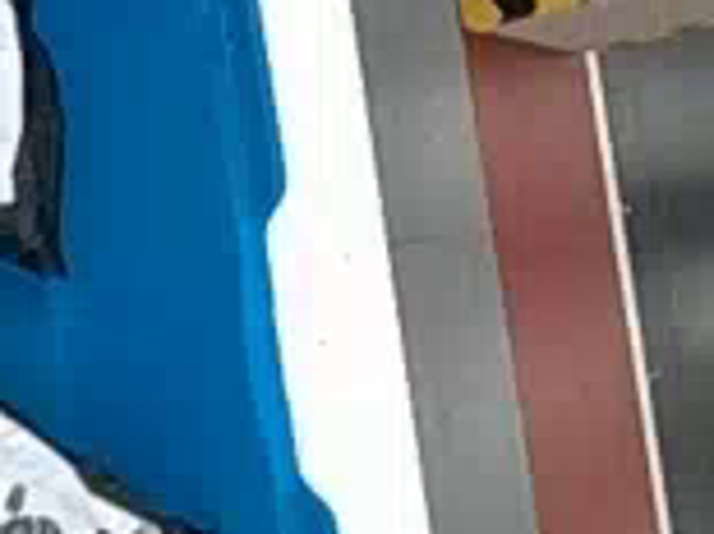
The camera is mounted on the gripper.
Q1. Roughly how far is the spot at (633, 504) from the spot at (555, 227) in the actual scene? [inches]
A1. 33.2

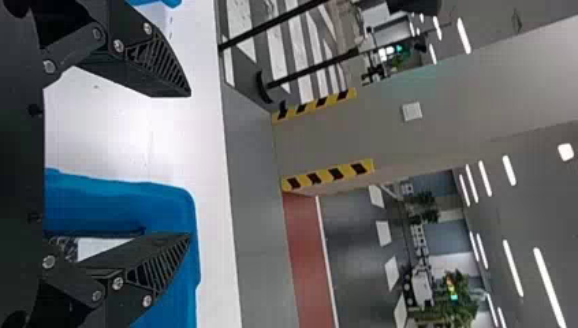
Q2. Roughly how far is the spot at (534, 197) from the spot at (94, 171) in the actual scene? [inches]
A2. 232.6

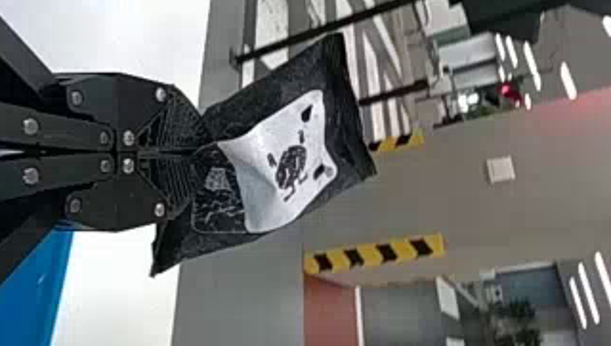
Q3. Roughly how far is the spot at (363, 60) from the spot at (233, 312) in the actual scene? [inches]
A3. 151.3

